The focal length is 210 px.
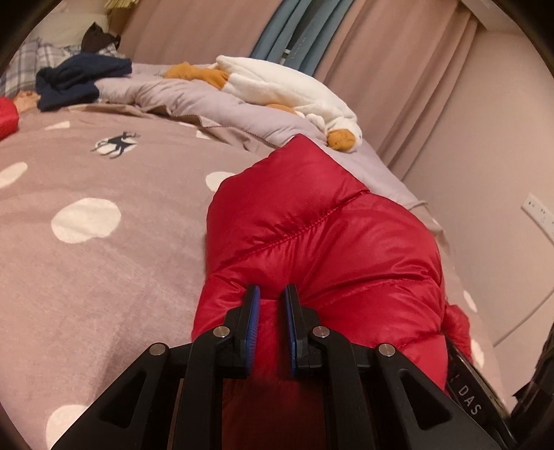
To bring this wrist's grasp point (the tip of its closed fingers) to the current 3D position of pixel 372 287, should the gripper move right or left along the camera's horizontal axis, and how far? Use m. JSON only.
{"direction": "right", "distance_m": 0.048}

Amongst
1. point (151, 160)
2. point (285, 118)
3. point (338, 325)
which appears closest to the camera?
point (338, 325)

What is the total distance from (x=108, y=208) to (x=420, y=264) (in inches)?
9.93

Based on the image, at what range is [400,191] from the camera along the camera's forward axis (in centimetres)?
57.0

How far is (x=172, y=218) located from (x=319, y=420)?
0.645ft

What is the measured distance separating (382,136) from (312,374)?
1.468 metres

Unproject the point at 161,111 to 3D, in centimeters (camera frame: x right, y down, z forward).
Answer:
(-25.1, -27.7, 36.0)

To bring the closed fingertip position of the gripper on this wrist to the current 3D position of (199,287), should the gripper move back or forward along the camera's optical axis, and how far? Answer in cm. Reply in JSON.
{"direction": "forward", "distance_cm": 2.0}

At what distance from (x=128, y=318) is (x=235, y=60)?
2.354ft

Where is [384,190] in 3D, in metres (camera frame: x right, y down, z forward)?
(0.285, -0.126, 0.506)

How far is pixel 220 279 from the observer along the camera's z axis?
0.403 ft

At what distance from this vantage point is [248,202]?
0.455ft

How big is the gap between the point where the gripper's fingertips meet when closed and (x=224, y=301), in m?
0.034

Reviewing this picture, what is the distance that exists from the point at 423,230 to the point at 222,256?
13.1cm

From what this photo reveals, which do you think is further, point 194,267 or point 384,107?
point 384,107

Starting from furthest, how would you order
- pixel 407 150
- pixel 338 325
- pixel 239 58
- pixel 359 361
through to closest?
pixel 407 150 → pixel 239 58 → pixel 338 325 → pixel 359 361

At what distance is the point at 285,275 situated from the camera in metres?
0.119

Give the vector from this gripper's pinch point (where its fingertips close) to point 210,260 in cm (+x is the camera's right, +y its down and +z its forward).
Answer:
(-4.3, -2.0, 0.7)

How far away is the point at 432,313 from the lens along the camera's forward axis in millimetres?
85

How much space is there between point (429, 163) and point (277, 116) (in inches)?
48.87

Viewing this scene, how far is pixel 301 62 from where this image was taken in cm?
91.7

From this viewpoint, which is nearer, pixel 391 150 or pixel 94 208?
pixel 94 208

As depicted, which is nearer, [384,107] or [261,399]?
[261,399]

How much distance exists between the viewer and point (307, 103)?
560mm

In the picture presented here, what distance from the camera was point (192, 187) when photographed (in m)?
0.240

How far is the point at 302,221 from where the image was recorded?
12.4cm

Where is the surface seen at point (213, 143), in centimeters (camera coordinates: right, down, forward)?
(-11.7, -17.5, 35.7)
